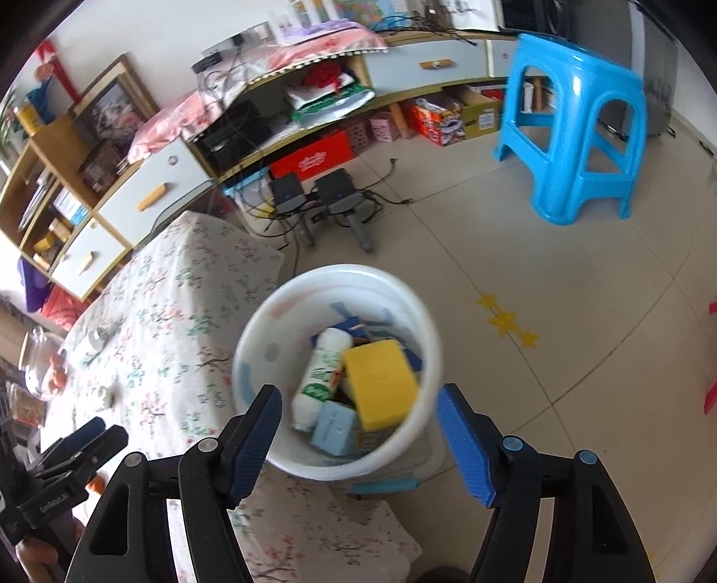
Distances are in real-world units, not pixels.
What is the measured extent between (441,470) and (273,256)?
0.51 metres

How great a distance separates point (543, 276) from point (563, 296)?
65 mm

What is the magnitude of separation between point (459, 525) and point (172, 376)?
0.49 m

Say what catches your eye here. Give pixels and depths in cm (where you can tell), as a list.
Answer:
- white bin (263, 324): 27.0 cm
- blue plastic stool (582, 128)
- light blue box (334, 427): 24.8 cm
- yellow sponge (381, 384): 25.6 cm
- white-green bottle (320, 379): 27.7 cm

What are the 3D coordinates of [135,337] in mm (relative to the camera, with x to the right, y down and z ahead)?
(-307, 56, 294)

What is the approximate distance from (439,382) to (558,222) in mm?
660

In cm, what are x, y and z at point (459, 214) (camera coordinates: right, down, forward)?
(26.1, -20.3, 67.8)

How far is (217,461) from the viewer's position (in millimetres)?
61

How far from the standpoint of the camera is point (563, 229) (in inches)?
22.72

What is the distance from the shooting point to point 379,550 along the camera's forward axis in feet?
0.67

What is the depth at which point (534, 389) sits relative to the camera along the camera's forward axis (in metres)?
0.42

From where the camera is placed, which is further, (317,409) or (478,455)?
(317,409)

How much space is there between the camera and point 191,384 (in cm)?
22.9

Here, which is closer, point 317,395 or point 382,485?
point 317,395

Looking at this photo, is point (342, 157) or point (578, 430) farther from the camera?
point (342, 157)

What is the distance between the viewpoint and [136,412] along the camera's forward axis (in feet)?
0.76

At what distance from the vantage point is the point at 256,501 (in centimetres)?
16.3

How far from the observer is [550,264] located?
53.9cm
